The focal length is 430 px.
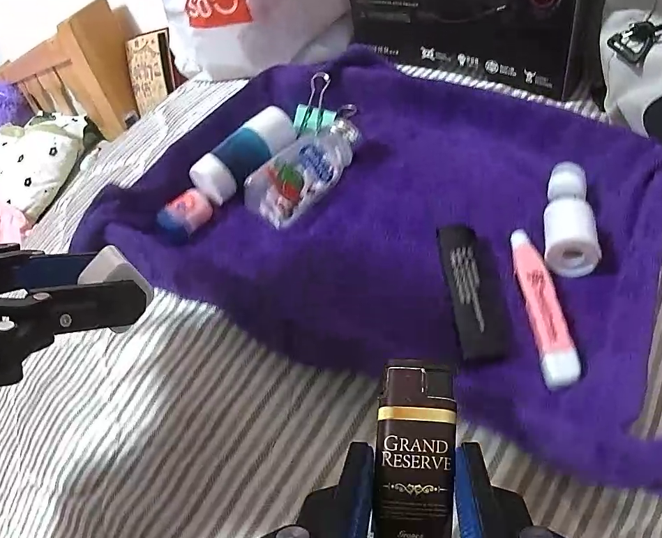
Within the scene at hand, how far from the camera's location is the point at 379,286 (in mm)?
227

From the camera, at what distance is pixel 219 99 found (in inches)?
17.10

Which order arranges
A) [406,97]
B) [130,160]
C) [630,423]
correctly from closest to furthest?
[630,423] < [406,97] < [130,160]

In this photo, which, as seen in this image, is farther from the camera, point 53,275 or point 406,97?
point 406,97

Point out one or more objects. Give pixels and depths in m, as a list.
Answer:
- dark brown lighter (414, 480): 0.105 m

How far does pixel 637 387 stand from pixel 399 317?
0.118 m

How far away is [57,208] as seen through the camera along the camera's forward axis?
1.334 ft

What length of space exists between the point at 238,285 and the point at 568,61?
0.301 metres

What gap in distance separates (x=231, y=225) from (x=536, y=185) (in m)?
0.199

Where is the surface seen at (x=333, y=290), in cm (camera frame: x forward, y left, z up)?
(23.2, -0.1, -1.2)

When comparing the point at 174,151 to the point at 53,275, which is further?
the point at 174,151

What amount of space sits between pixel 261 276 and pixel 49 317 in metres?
0.132

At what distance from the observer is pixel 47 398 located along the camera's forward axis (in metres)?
0.249

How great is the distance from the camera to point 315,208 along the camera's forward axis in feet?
0.902

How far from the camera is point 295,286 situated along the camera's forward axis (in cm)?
24.0

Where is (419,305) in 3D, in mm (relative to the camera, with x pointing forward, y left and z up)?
(213, -45, -18)

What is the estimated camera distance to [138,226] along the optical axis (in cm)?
28.7

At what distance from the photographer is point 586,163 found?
23.8 centimetres
